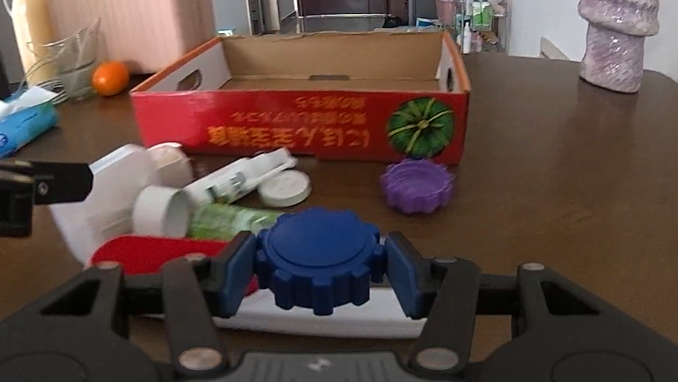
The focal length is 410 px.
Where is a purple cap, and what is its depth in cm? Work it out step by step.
Location: (414, 185)
Endpoints: (382, 186), (451, 186)
Size in the image = 451 - 382 = 69 px
Actual size ≈ 5.2 cm
Distance from the camera = focal length * actual size / size in the image = 410 * 5.2 / 69 = 30.9 cm
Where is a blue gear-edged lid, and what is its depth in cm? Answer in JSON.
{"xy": [317, 259], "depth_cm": 12.0}
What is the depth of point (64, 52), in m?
0.60
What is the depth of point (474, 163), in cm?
35.0
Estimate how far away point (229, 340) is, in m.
0.21
